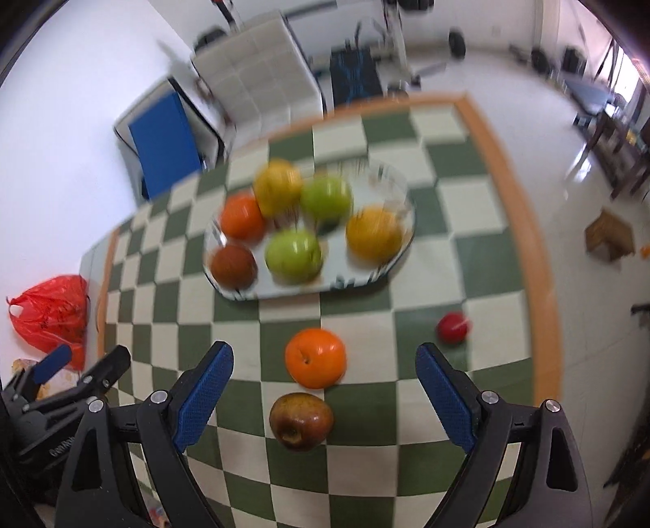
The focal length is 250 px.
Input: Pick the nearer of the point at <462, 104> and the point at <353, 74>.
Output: the point at <462, 104>
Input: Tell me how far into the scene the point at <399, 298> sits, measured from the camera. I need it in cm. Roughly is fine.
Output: 26 cm
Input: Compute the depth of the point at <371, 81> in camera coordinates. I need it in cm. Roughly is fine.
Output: 112 cm
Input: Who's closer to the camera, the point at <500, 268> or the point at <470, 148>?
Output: the point at <500, 268>
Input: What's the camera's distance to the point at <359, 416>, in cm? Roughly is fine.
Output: 24 cm
